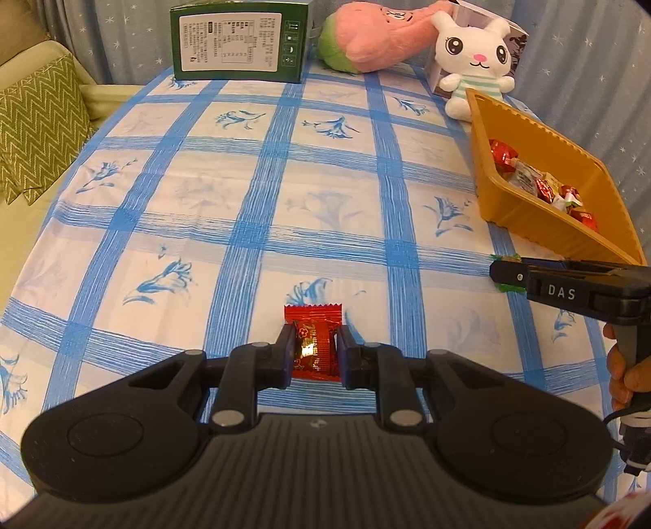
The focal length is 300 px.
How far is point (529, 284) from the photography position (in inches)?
6.50

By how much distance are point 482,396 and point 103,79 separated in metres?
1.404

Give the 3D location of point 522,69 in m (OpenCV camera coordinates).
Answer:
(0.512, -0.472, 0.522)

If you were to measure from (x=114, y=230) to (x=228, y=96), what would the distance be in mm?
242

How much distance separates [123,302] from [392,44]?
1.643ft

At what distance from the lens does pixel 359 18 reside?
1.220 feet

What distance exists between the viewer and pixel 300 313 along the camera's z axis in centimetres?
16.6

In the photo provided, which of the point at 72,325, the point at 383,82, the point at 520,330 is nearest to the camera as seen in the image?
the point at 72,325

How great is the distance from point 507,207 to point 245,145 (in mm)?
266

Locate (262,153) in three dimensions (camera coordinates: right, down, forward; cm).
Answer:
(-5.6, -10.4, 28.9)

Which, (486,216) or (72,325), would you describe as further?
(486,216)

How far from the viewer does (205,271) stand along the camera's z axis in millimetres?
209

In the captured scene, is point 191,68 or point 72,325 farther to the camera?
point 191,68

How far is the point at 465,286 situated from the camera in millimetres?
229

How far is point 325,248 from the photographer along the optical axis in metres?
0.234

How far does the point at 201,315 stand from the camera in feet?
0.625

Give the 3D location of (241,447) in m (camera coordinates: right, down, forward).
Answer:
(-0.015, 0.038, 0.050)

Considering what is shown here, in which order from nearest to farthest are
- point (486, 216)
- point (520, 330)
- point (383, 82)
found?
point (520, 330) < point (486, 216) < point (383, 82)

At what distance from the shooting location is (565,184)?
343mm

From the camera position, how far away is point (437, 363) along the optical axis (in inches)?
3.35

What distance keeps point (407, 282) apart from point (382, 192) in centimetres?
9.7

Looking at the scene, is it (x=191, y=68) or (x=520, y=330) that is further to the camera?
(x=191, y=68)

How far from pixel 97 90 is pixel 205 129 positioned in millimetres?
906
